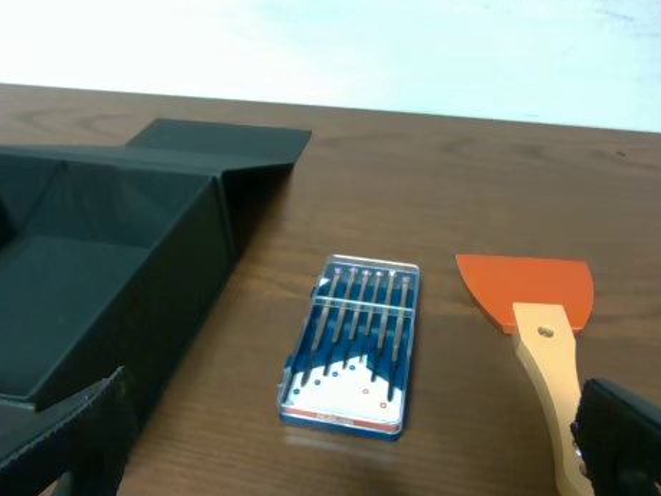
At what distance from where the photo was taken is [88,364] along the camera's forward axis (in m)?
0.217

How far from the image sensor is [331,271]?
35.8 centimetres

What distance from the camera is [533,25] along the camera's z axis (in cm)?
49.7

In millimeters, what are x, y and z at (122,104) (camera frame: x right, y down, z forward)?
(-272, -189, 621)

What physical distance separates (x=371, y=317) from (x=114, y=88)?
547mm

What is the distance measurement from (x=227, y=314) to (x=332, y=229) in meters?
0.121

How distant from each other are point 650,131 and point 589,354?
1.281 ft

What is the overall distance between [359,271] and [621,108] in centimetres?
40.7

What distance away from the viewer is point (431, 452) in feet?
0.801

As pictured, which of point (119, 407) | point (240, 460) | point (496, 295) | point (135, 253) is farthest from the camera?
point (135, 253)

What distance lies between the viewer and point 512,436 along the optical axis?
0.817 feet

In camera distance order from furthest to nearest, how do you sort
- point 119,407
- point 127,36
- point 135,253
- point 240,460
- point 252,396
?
point 127,36 > point 135,253 > point 252,396 > point 240,460 > point 119,407

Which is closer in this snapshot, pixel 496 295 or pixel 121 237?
pixel 496 295

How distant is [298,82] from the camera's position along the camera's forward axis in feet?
1.949

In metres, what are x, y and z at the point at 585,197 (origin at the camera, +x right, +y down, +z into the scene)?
(0.242, -0.048, 0.430)

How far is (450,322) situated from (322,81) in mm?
386

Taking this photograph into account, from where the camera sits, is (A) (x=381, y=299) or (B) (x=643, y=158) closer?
(A) (x=381, y=299)

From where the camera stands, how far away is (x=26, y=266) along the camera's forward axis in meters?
0.366

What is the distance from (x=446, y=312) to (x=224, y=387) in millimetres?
154

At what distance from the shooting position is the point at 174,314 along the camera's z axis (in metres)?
0.285

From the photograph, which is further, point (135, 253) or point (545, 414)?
point (135, 253)

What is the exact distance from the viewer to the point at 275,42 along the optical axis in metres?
0.569

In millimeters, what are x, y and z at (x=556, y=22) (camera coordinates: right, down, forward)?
(245, -244, 490)
